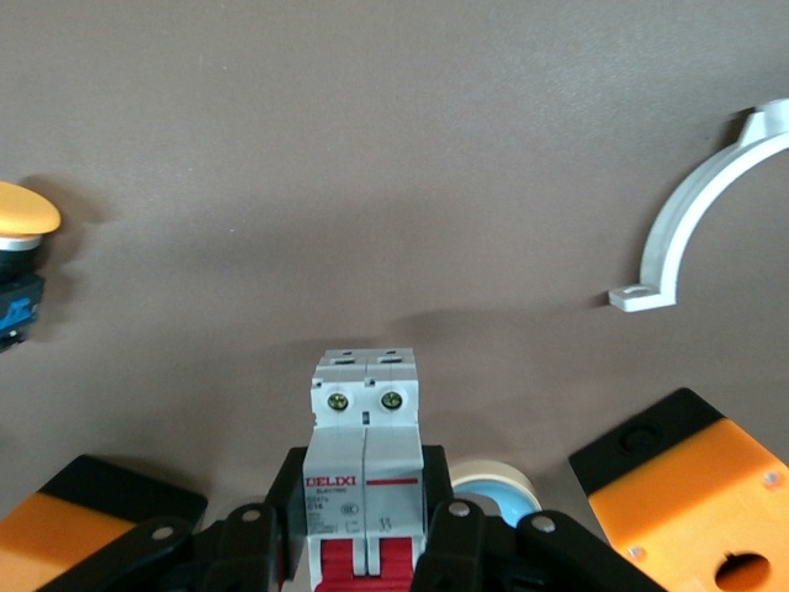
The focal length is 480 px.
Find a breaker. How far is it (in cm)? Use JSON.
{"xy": [363, 463], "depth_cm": 14.3}
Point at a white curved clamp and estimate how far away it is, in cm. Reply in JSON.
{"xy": [762, 138], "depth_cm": 18.9}
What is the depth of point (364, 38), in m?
0.193
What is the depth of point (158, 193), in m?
0.213
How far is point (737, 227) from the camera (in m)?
0.208
